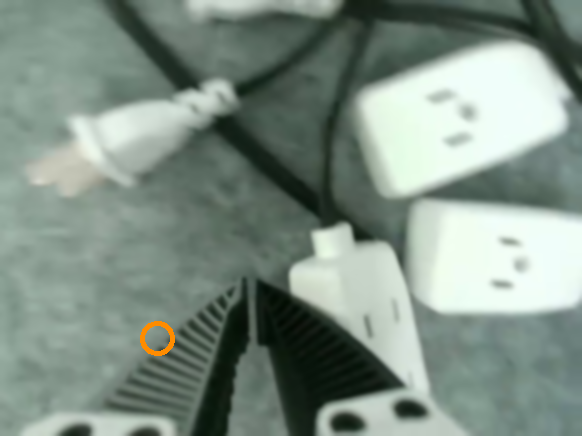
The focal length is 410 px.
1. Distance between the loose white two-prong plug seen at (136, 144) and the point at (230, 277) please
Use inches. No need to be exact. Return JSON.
{"result_in": 2}
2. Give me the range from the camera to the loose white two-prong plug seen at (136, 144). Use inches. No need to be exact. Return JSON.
{"result_in": 4}
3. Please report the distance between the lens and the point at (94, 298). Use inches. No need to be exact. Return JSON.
{"result_in": 5}
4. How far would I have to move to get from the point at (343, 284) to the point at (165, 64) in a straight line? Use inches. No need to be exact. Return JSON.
{"result_in": 3}
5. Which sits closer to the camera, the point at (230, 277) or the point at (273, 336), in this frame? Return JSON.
{"result": "point at (273, 336)"}
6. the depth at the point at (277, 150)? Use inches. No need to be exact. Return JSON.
{"result_in": 5}
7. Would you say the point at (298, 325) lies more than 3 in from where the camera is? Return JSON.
{"result": true}
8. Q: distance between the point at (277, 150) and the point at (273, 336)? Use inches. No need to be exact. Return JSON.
{"result_in": 2}
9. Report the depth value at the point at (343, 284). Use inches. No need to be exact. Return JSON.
{"result_in": 4}
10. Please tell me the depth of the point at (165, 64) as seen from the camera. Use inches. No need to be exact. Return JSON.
{"result_in": 4}
